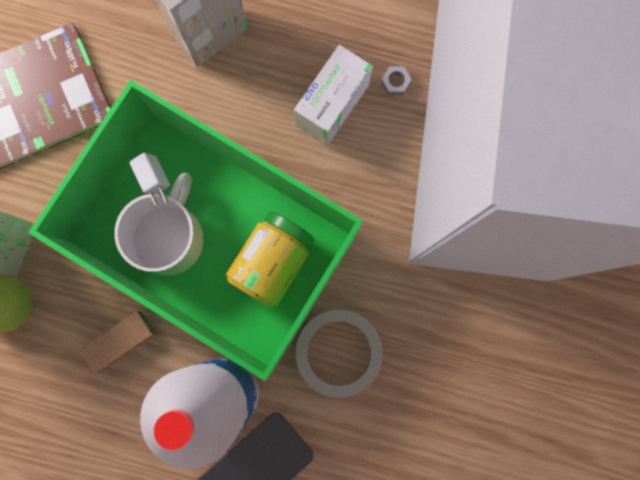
The estimated distance from the box located at (332, 95) to the charger located at (150, 176) is 9.0 inches.
The distance from the camera to the box located at (332, 95) is 33.9 inches.
Of the surface at (459, 106) and the surface at (167, 136), the one nearer the lens is the surface at (459, 106).
The distance from the mug located at (160, 232) to the surface at (497, 236) is 18.1 inches.
The distance between the lens and the mug located at (160, 232) is 35.7 inches.
As the crow flies, the surface at (74, 0) to the surface at (113, 226) is 11.8 inches.
